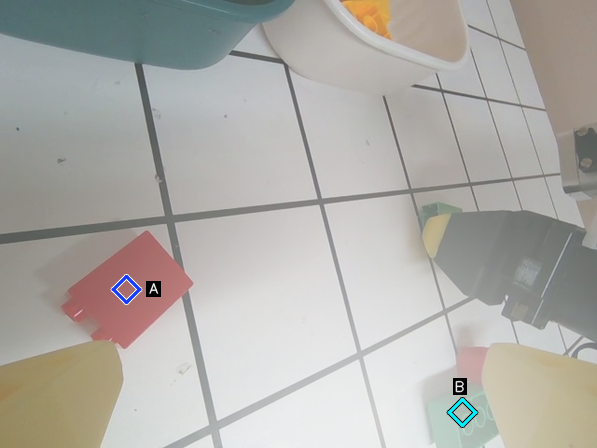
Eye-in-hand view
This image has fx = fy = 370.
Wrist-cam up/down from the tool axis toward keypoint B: Down
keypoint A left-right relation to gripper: Left
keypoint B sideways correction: Right 110 millimeters
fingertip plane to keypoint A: 53 millimeters
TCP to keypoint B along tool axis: 98 millimeters
